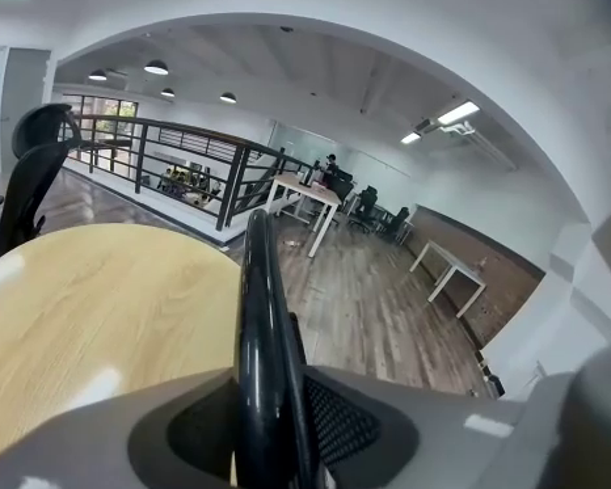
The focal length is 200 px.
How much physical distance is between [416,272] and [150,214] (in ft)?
16.472

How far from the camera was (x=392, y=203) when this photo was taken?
247.25 inches

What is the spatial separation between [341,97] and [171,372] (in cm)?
704.1

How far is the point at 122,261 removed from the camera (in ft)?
0.908

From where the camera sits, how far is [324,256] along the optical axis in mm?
2711

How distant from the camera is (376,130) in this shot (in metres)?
5.758

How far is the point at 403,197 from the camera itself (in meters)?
6.184

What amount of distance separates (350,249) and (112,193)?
146.24 inches

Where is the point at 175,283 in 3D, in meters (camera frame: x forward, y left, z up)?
(0.297, 0.230, -0.066)

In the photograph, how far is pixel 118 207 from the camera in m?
1.620

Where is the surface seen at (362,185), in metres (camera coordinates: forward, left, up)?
(6.336, -1.833, 1.894)

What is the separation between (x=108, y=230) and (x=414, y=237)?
655.9 centimetres

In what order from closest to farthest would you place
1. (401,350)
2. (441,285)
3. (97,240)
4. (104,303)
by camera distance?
(104,303)
(97,240)
(401,350)
(441,285)

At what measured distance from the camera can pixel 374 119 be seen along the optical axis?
5.644 m

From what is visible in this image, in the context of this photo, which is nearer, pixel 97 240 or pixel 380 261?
pixel 97 240

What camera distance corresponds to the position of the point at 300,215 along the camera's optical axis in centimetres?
413.8

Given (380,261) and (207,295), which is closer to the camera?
(207,295)

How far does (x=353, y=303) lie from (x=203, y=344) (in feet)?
6.132

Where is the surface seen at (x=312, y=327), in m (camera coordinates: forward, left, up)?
(1.380, -0.065, -0.605)

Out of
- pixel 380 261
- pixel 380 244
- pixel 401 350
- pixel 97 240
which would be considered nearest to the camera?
pixel 97 240

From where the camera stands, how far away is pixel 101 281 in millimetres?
219

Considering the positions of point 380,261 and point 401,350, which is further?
point 380,261

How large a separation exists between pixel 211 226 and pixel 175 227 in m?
0.385
